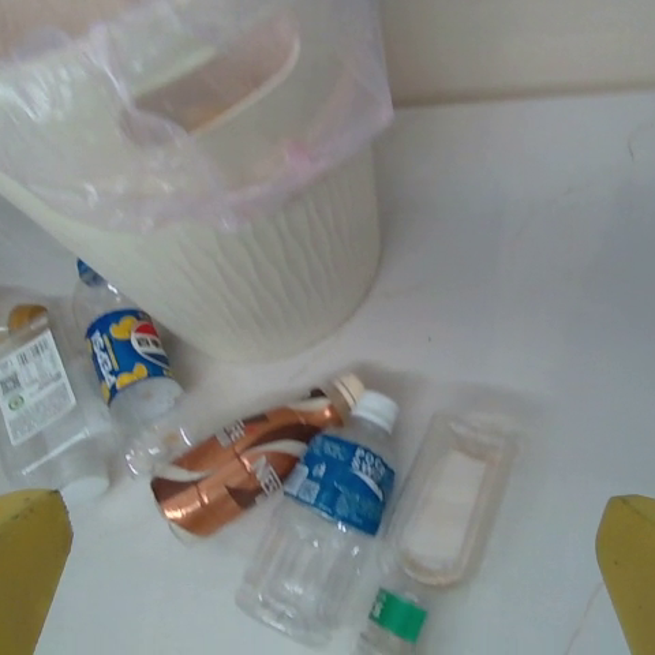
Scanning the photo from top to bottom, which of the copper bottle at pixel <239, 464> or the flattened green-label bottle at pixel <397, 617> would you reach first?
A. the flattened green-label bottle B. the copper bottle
B. the copper bottle
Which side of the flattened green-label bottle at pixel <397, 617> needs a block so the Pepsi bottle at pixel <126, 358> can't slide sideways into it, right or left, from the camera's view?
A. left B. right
A. left
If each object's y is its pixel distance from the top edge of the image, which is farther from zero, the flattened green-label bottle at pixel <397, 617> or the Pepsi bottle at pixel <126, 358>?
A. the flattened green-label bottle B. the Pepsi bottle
A. the flattened green-label bottle
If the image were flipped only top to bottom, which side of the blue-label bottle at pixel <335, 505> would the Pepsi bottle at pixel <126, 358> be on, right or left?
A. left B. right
A. left
